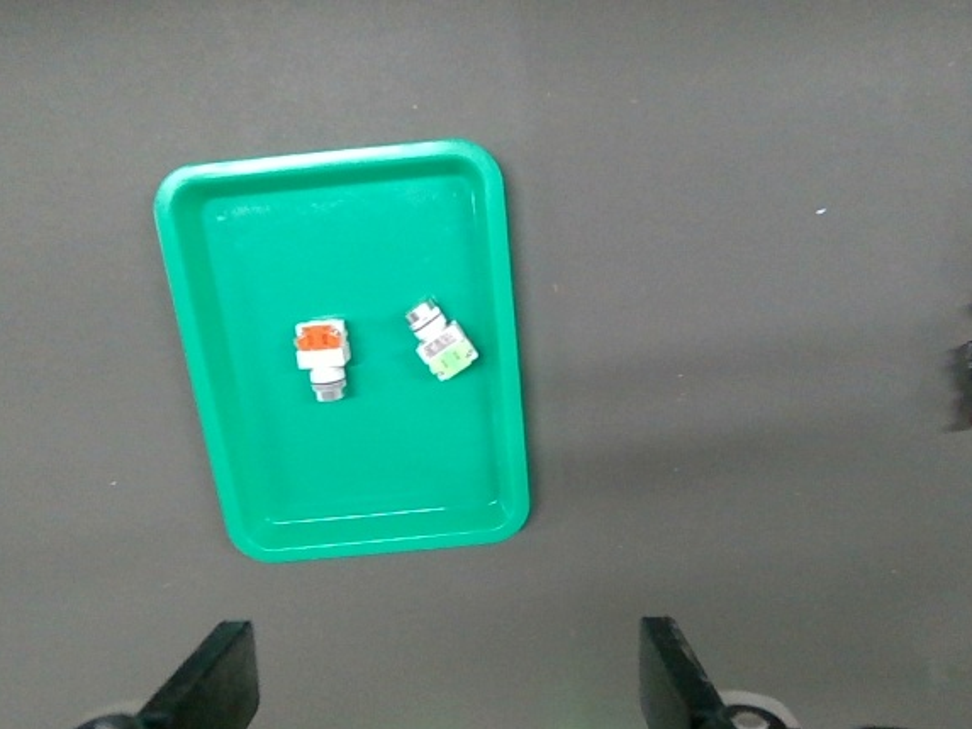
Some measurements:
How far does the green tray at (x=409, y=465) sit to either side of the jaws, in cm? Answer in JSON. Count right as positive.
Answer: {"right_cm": -6.3}
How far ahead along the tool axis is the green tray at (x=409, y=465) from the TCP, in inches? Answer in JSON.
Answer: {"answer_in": 16.4}
